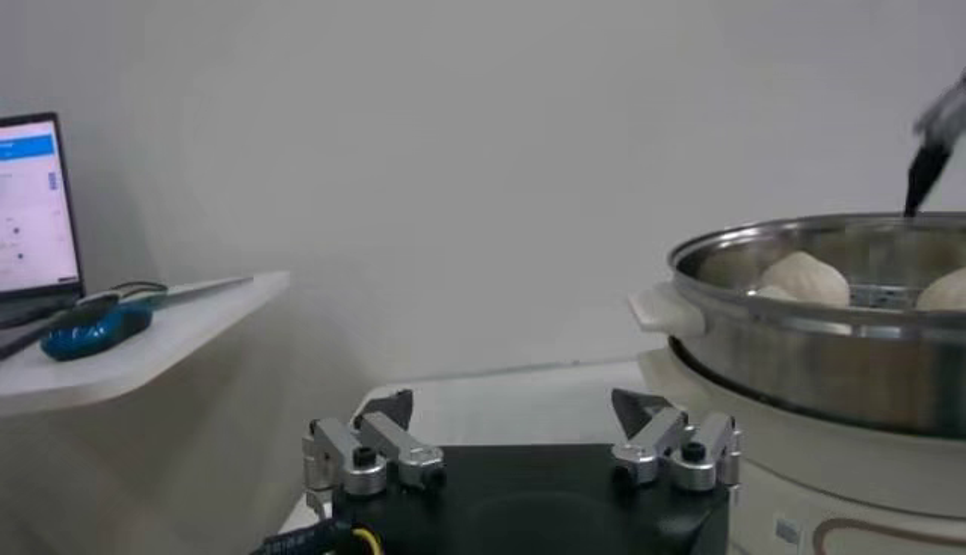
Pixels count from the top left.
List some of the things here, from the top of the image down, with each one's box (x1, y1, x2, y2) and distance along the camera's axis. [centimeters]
- laptop: [0, 113, 85, 359]; 65.6 cm
- metal steamer pot: [631, 213, 966, 439]; 26.9 cm
- white steamed bun: [761, 250, 850, 306]; 44.5 cm
- blue computer mouse: [41, 299, 155, 360]; 41.9 cm
- white electric cooker: [638, 348, 966, 555]; 32.0 cm

